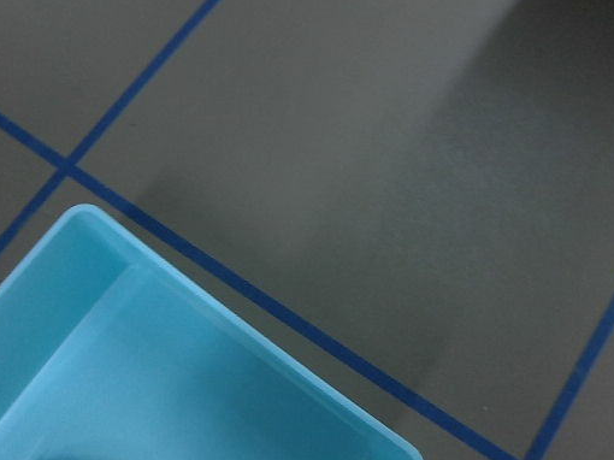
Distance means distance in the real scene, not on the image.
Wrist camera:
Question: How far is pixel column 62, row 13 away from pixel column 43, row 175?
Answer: 15.2 centimetres.

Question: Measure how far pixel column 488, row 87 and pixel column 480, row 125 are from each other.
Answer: 3.6 centimetres.

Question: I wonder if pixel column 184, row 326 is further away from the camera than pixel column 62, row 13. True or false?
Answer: False.

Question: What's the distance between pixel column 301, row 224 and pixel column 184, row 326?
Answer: 11.6 centimetres.

